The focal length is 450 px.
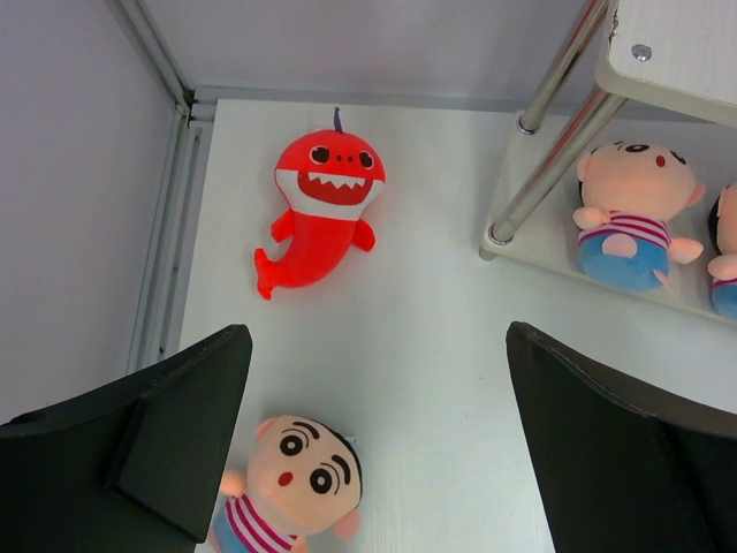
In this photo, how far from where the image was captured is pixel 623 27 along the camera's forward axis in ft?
0.873

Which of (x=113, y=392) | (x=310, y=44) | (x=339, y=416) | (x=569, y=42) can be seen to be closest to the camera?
(x=113, y=392)

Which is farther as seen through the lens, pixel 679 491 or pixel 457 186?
pixel 457 186

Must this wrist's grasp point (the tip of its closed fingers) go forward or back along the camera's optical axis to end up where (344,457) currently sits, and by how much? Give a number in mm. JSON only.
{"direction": "forward", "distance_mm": 300}

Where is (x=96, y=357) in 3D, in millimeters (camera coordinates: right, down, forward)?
(-317, 92, 508)

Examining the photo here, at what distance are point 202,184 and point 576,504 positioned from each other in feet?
2.039

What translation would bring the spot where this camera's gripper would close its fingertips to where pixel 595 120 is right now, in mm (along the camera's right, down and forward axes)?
(154, -129, 162)

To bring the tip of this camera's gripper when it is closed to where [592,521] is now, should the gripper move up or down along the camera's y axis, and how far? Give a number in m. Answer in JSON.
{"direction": "down", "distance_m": 0.030}

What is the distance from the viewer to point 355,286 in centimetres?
57.6

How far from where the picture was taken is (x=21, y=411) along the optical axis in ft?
1.312

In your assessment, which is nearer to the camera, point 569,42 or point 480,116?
point 569,42

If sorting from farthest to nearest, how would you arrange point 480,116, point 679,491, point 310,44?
point 480,116 → point 310,44 → point 679,491

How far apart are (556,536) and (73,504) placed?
103 millimetres

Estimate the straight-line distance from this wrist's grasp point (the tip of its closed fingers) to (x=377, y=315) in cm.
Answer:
41.8

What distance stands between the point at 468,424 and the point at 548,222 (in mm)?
259

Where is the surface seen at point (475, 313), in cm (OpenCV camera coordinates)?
(12.7, 4.6, 56.9)

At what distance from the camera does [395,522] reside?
498 millimetres

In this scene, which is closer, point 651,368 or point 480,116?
point 651,368

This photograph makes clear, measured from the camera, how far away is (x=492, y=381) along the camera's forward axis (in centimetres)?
54.6

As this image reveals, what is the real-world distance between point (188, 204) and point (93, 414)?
599 millimetres

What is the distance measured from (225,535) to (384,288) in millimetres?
318

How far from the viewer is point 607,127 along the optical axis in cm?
65.6

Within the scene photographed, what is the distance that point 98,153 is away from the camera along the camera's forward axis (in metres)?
0.494

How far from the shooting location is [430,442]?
52.4 centimetres

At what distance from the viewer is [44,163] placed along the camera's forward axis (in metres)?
0.414

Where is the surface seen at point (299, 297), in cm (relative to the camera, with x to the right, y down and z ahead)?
(-9.4, 2.6, 57.0)

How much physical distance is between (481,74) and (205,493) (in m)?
0.647
